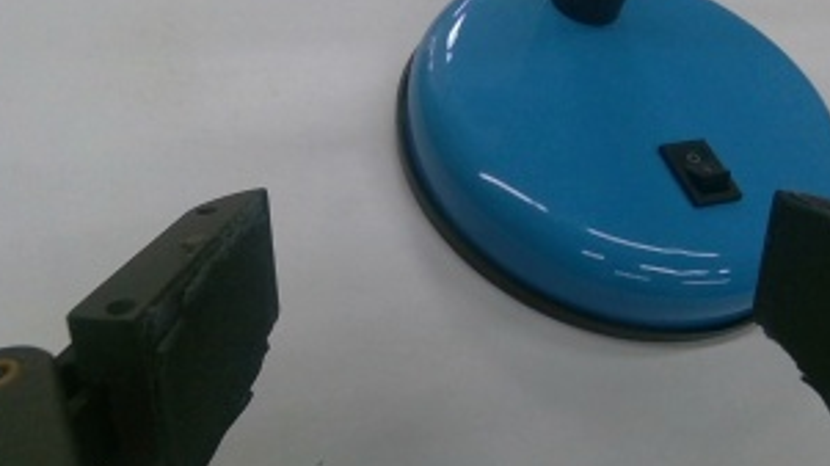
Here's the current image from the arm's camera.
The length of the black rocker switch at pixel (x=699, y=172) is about 0.021 m.
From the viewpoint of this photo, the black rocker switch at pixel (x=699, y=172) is 0.161 m away.
